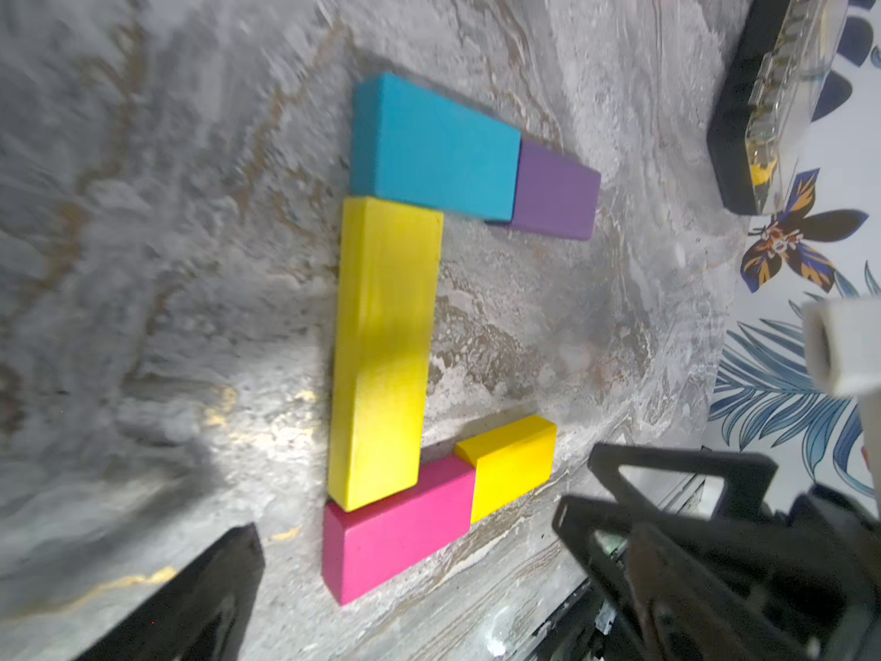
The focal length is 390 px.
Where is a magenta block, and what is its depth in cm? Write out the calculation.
Position in the image: (380, 538)
Endpoints: (322, 562), (475, 473)
Size in pixels = sqrt((475 - 322)**2 + (562 - 473)**2) = 177 px
Physical size ~ 6.3 cm
Distance from the camera = focal length * physical size / size in pixels = 390 * 6.3 / 177 = 13.9 cm
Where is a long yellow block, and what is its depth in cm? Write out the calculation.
Position in the image: (391, 233)
Endpoints: (374, 500), (393, 202)
Size in pixels = sqrt((393 - 374)**2 + (500 - 202)**2) = 299 px
Physical size ~ 8.7 cm
Distance from the camera = focal length * physical size / size in pixels = 390 * 8.7 / 299 = 11.3 cm
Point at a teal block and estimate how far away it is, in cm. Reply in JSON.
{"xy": [434, 155], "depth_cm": 11.5}
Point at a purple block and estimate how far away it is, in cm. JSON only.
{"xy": [558, 184], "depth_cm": 15.8}
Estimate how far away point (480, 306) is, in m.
0.16
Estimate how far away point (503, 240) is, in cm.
16.6
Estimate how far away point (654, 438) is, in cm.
35.9
